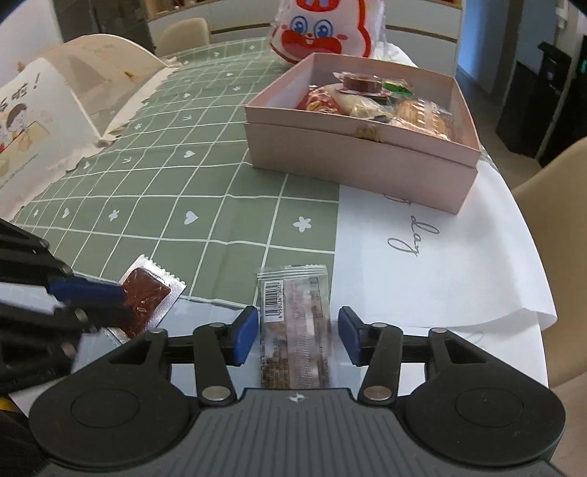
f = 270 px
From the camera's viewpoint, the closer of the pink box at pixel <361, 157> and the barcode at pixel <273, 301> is the barcode.
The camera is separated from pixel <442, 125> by 8.2 inches.
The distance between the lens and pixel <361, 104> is 8.8 inches.
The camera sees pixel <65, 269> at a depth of 5.0 inches.
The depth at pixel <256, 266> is 7.6 inches.
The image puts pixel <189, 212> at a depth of 9.0 inches.
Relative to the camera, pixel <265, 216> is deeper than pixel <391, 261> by 1.2 inches.
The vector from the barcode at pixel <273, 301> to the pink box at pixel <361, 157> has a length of 5.3 inches.
